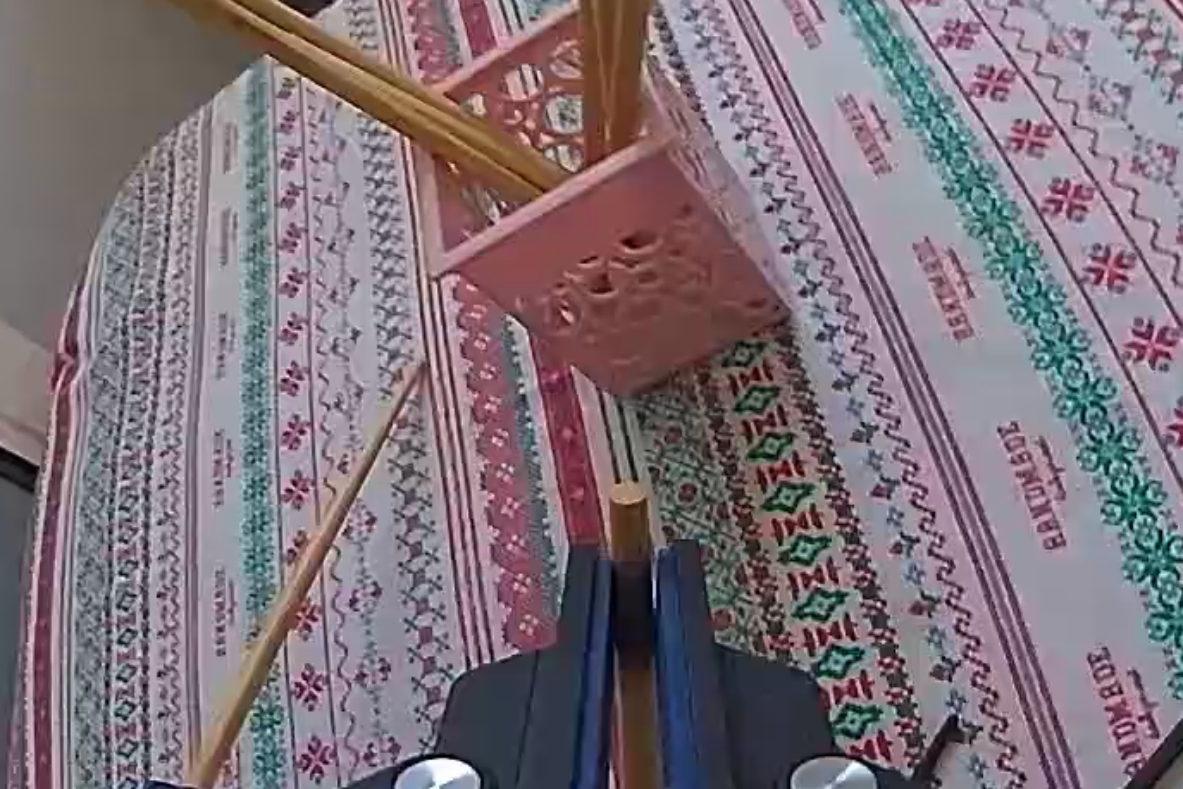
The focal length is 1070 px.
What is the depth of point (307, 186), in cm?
52.5
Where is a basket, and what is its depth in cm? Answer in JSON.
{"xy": [637, 266], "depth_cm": 31.3}
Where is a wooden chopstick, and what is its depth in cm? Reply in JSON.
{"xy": [331, 522], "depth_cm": 39.3}
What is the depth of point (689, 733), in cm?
8.8
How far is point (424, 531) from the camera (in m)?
0.382
